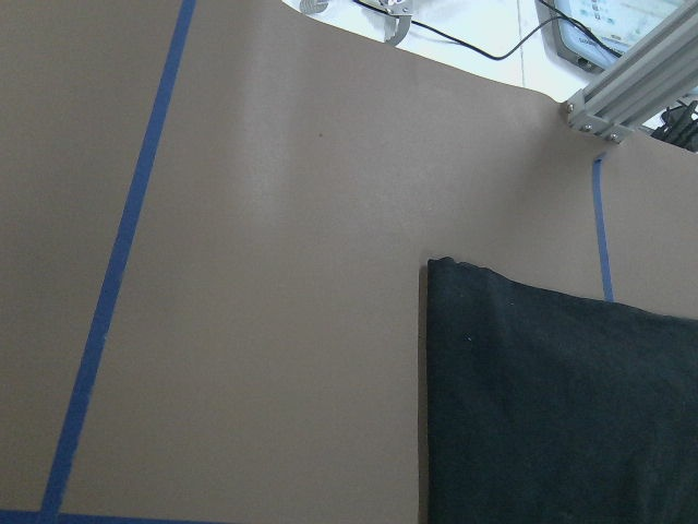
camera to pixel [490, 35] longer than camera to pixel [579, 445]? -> Yep
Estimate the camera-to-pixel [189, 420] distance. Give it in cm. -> 30.5 centimetres
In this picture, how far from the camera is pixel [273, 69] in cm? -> 41.2 centimetres
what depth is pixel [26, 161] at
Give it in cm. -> 32.3 centimetres
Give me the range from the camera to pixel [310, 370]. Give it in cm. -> 34.0 centimetres
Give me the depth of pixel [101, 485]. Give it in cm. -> 28.0 centimetres
